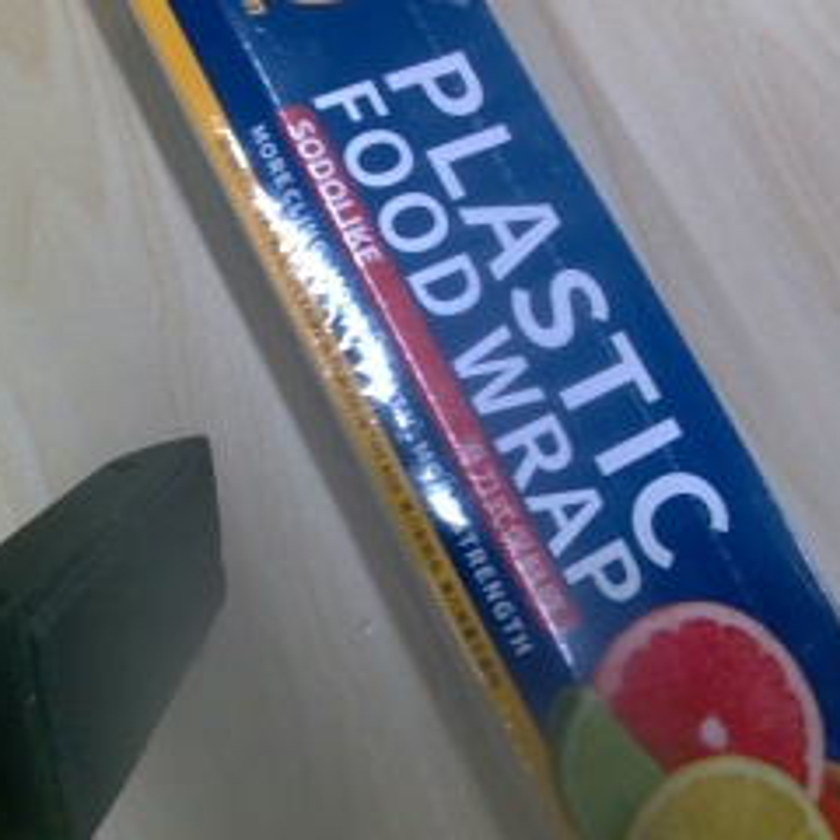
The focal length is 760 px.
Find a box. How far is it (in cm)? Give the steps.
Position in the image: (680, 684)
Opposite edges: (389, 509), (681, 342)
Apparent span = sqrt((681 - 389)^2 + (509 - 342)^2) = 336 px
Actual span: about 4.8 cm
Distance = focal length * actual span / apparent span = 760 * 4.8 / 336 = 10.9 cm
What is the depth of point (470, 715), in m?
0.147
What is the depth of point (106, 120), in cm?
16.6
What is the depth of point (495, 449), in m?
0.104
